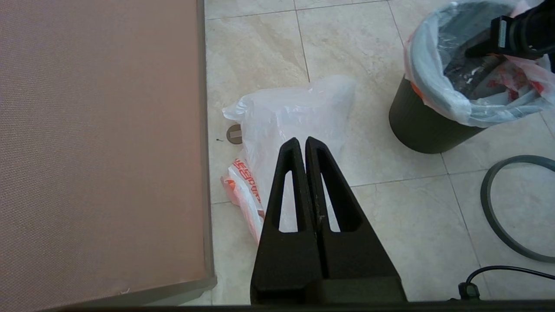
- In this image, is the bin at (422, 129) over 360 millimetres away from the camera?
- yes
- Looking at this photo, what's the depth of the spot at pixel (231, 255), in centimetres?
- 64.5 centimetres
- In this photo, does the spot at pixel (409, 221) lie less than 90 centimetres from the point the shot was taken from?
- yes
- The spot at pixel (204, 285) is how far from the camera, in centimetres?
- 55.7 centimetres
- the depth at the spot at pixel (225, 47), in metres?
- 0.890 metres
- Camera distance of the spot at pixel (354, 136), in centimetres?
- 76.3 centimetres
